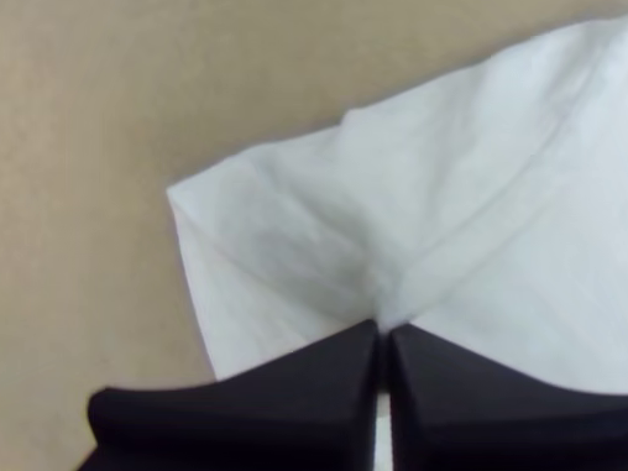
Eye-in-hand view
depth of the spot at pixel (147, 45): 17.9 cm
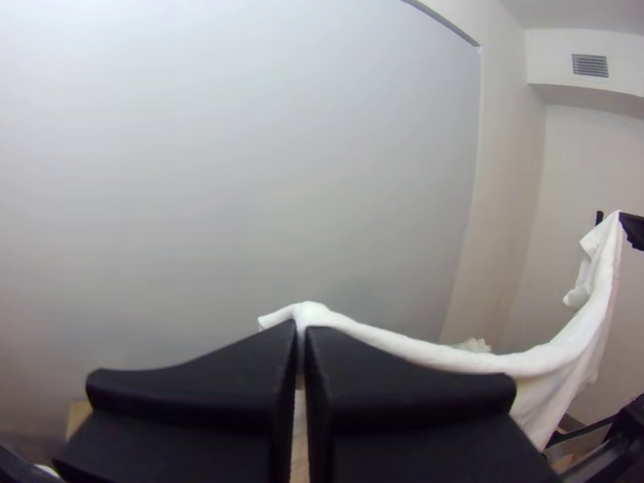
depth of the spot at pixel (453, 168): 107.2 cm
